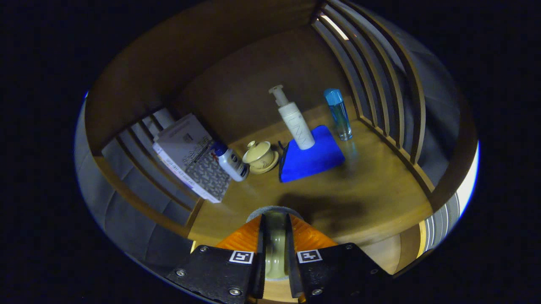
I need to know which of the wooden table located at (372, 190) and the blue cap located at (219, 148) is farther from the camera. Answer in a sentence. The blue cap is deeper.
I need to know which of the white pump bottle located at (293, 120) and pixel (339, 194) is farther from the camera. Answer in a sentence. The white pump bottle located at (293, 120) is deeper.
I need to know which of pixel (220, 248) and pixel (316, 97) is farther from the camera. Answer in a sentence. Pixel (316, 97) is deeper.
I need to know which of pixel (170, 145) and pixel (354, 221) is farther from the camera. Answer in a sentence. Pixel (170, 145) is deeper.
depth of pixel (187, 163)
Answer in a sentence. Its depth is about 286 mm.
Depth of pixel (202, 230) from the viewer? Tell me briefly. Depth: 275 mm.
